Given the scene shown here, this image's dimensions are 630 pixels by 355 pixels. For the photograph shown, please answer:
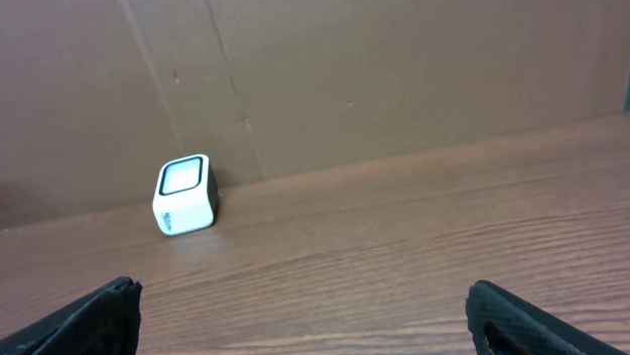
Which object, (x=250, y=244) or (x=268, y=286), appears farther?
(x=250, y=244)

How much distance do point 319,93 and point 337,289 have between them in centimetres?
35.9

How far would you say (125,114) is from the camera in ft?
2.039

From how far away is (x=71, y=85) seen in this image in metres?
0.602

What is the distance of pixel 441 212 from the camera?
434 millimetres

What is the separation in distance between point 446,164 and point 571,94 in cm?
25.6

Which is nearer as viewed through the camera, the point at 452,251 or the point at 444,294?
the point at 444,294

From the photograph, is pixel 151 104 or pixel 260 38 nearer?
pixel 260 38

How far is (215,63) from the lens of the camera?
57.0 cm

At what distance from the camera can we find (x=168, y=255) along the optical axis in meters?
0.482

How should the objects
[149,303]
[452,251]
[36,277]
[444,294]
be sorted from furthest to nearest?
[36,277] → [149,303] → [452,251] → [444,294]

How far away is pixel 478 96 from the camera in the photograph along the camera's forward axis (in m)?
0.574

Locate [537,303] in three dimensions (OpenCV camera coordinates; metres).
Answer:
(0.194, 0.109, 0.284)

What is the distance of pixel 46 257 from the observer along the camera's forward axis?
0.562 meters

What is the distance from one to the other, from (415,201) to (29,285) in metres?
0.596

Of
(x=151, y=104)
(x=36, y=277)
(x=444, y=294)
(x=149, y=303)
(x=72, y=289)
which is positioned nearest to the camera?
(x=444, y=294)

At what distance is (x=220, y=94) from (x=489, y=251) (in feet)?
1.616

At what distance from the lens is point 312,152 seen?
63.7 centimetres

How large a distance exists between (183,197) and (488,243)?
43.1 cm

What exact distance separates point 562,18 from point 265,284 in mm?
599

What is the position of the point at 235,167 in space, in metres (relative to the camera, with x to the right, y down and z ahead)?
(-0.161, -0.019, 0.660)

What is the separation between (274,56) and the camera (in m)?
0.560

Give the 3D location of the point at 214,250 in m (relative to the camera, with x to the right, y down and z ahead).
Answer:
(-0.145, 0.105, 0.470)
